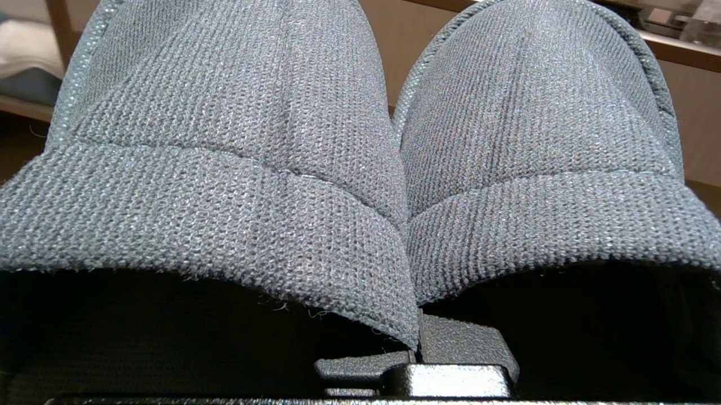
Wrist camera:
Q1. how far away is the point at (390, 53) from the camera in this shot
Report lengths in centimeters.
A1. The camera is 52.8 centimeters from the point at (390, 53).

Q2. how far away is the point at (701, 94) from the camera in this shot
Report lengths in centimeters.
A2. The camera is 49.1 centimeters from the point at (701, 94).

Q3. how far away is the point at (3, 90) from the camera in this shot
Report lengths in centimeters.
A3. The camera is 70.1 centimeters from the point at (3, 90).

